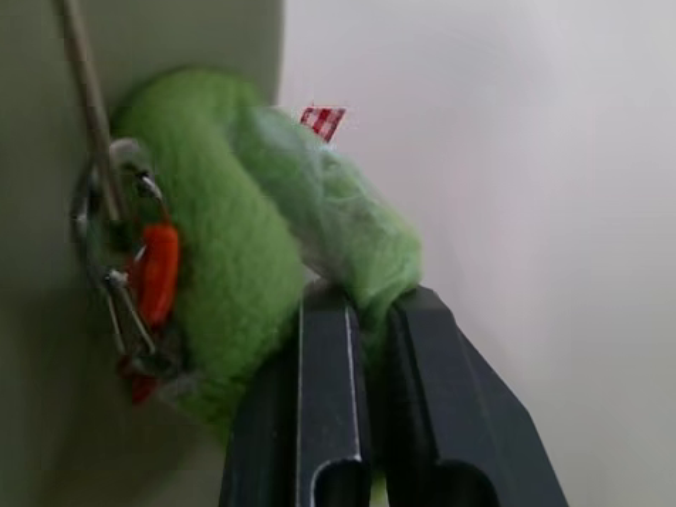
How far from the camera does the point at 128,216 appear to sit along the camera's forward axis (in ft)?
0.273

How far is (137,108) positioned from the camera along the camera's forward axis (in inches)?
3.34

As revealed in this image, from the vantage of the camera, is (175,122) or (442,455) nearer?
(442,455)

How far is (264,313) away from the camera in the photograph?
7.4cm

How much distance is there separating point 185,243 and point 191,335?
13 mm

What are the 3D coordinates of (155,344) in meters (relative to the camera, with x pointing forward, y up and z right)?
(0.078, -0.013, -0.026)

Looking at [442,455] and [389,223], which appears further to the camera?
[389,223]

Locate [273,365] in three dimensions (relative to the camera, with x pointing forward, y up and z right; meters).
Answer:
(0.071, -0.014, -0.008)

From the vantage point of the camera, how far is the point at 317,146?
9.1 cm

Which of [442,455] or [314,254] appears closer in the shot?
[442,455]

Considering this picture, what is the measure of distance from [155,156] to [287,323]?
0.105 feet

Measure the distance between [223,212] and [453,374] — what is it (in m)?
0.037

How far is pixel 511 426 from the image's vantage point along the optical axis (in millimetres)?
63

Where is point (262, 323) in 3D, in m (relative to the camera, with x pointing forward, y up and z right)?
(0.074, -0.009, -0.010)

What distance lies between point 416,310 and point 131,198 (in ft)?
0.148

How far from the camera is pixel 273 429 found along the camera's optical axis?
0.062 meters

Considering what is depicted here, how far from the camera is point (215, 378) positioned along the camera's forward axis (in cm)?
7.3

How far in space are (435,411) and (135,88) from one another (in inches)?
2.61

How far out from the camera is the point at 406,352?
70mm

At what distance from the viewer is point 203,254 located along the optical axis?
7.6 cm
